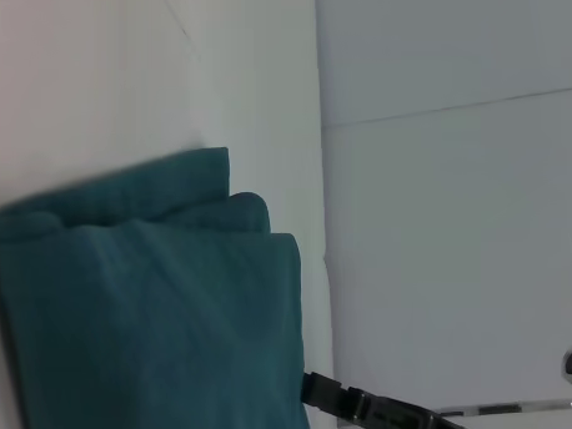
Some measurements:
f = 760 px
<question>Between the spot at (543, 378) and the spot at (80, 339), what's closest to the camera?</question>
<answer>The spot at (80, 339)</answer>
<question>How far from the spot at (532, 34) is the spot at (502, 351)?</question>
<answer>39.7 centimetres</answer>
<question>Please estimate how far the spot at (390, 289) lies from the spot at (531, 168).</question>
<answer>22.0 centimetres</answer>
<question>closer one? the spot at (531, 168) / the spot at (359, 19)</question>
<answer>The spot at (531, 168)</answer>
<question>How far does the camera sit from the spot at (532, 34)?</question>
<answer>94.4 centimetres</answer>
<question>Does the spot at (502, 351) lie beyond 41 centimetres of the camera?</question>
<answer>Yes</answer>
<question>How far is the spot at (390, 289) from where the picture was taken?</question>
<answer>90.0 centimetres</answer>
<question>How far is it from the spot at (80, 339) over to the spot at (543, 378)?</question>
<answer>65.8 centimetres</answer>
